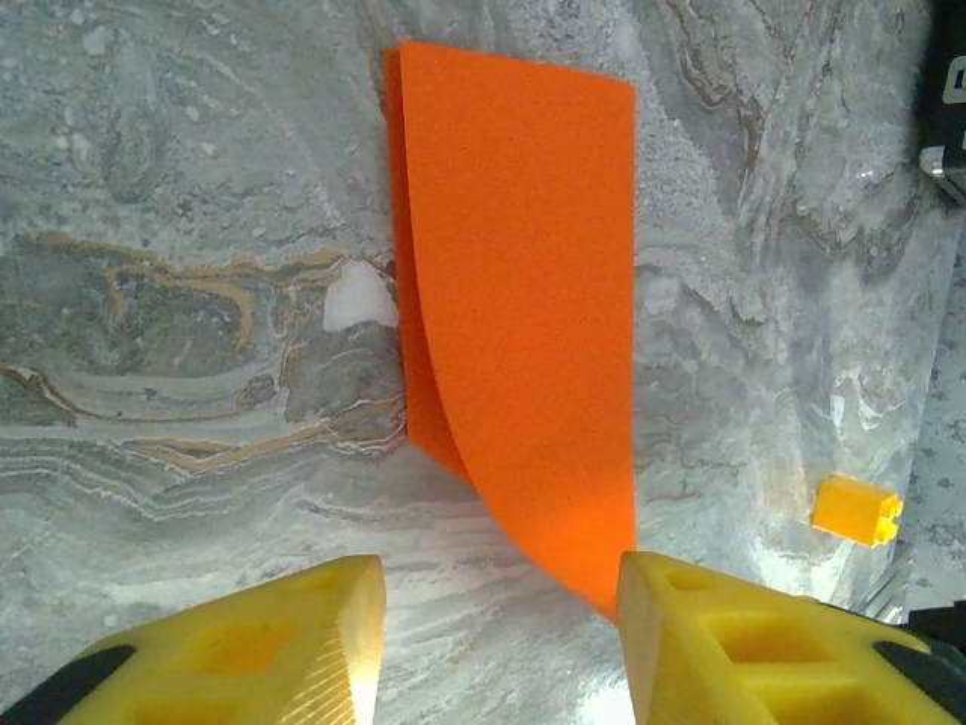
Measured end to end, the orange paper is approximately 14.7 centimeters.
